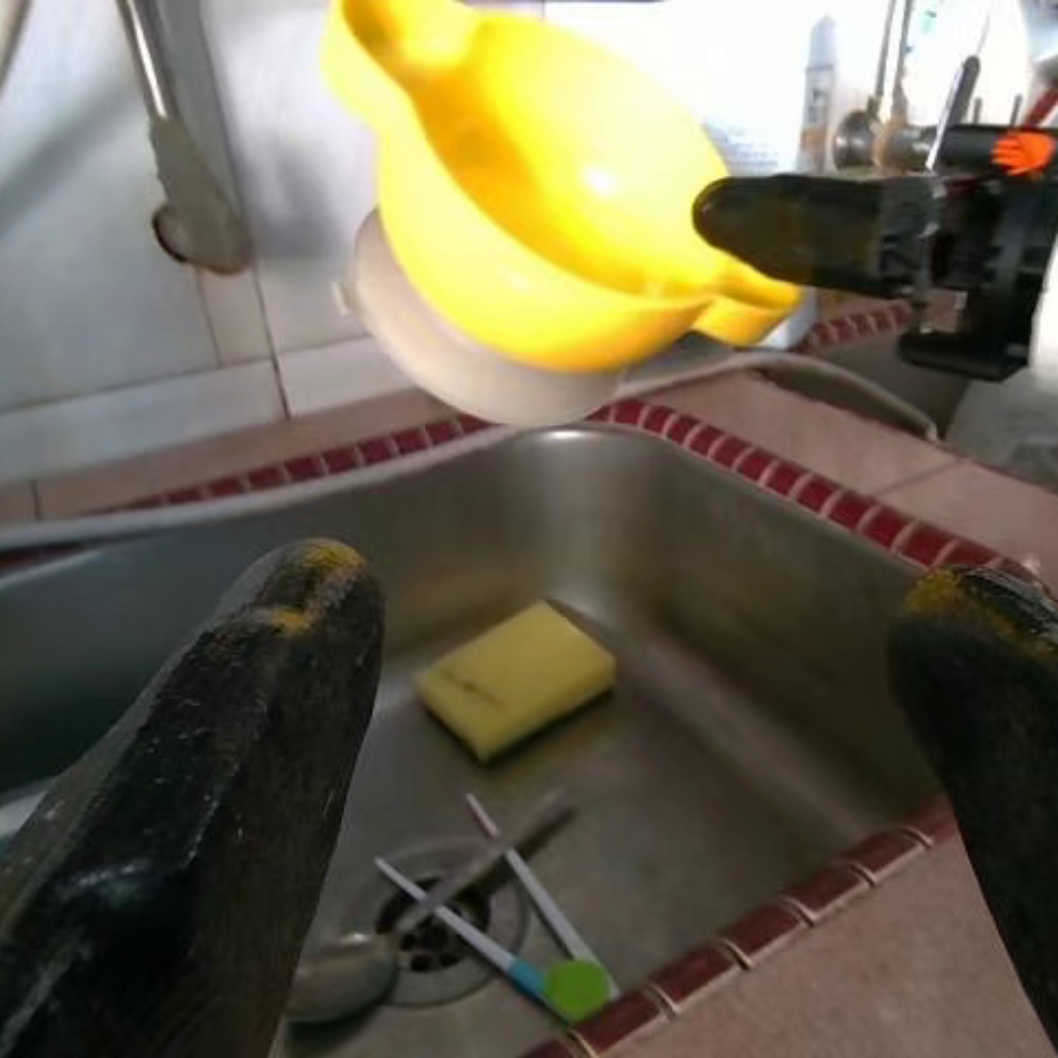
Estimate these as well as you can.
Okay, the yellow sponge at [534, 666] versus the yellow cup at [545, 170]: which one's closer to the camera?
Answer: the yellow cup
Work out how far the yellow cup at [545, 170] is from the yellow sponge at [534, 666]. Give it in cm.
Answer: 28.6 cm
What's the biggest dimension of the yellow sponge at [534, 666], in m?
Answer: 0.094 m
